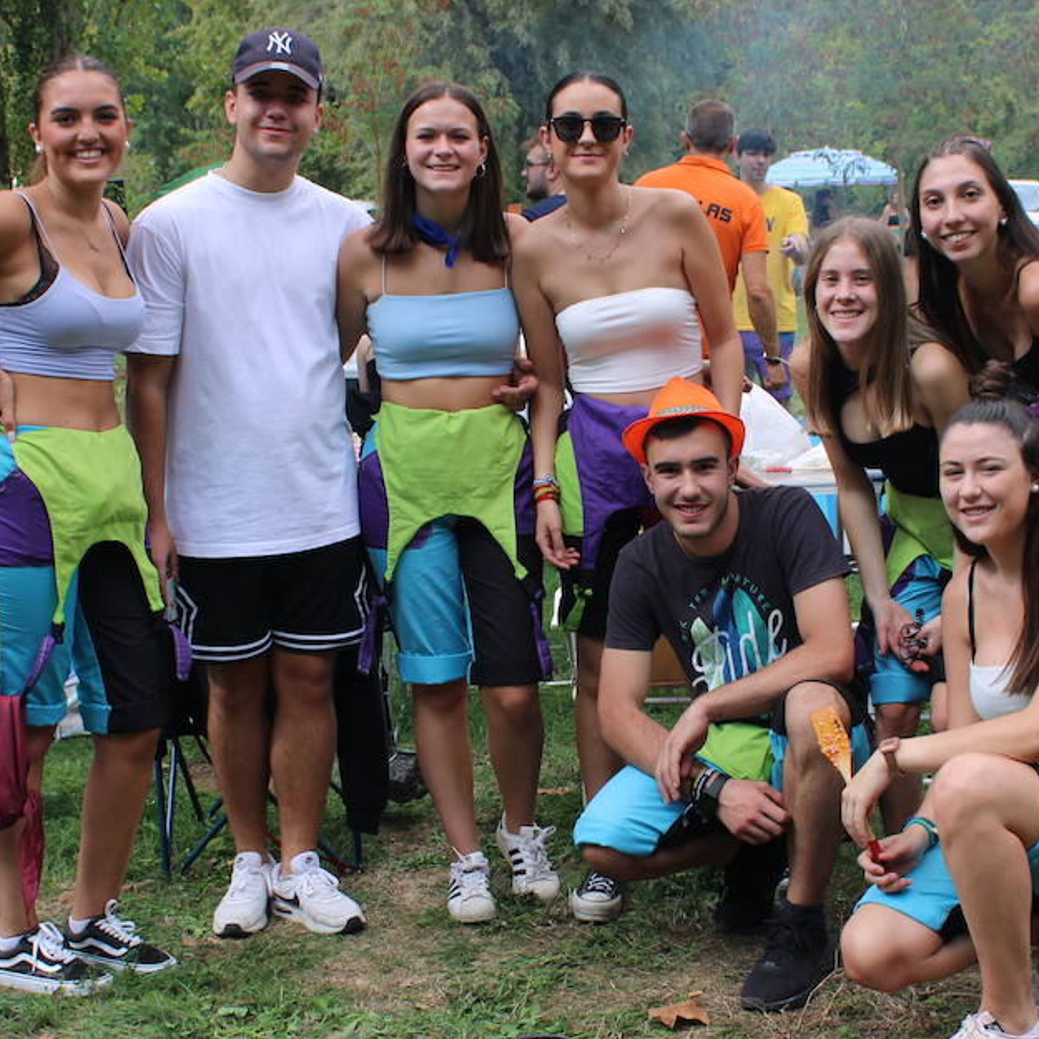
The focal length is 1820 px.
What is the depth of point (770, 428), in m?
6.32
